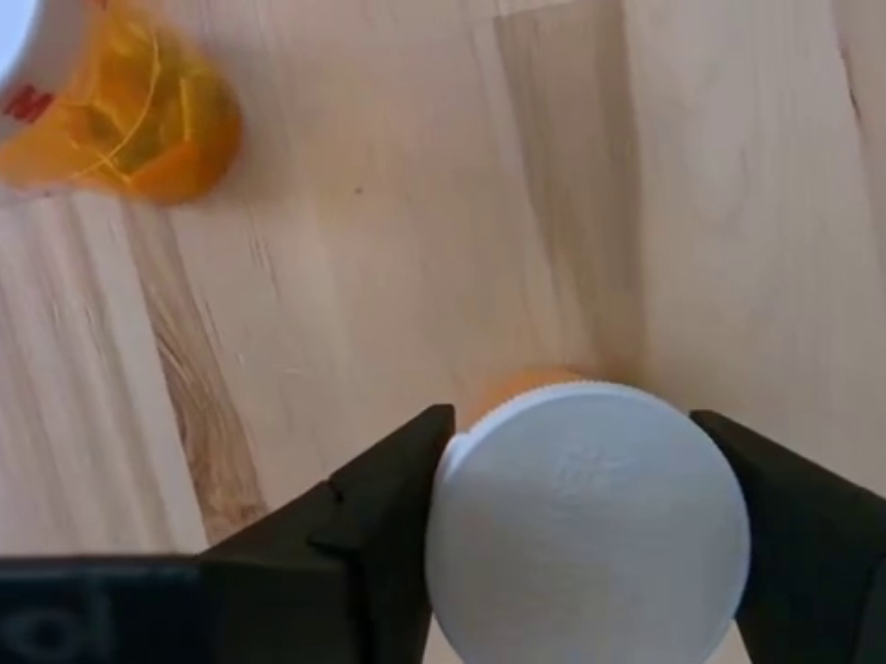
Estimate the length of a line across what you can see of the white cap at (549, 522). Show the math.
Real size ≈ 4.2 cm
Edges: (431, 522), (748, 522)
Size in the image = 748 - 431 = 317 px
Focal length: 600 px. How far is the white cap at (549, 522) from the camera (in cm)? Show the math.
Depth = focal length × real size / size in the image = 600 × 4.2 / 317 = 7.9 cm
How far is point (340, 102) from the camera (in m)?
0.138
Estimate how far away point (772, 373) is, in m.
0.146
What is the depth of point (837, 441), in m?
0.148
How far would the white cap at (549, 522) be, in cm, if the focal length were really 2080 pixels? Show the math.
Depth = focal length × real size / size in the image = 2080 × 4.2 / 317 = 27.6 cm
